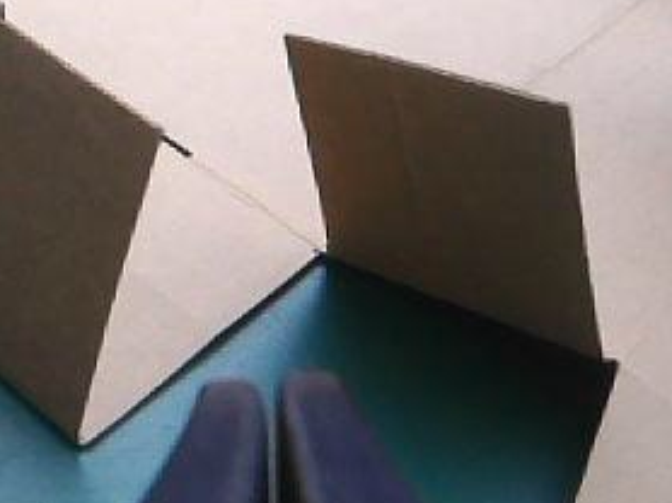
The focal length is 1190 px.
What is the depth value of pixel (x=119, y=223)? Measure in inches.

11.3in

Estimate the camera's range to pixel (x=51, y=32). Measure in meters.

0.447m

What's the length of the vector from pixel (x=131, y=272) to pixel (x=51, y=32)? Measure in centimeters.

12.8cm

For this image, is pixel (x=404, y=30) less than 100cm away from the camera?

Yes

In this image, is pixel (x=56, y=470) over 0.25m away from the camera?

Yes

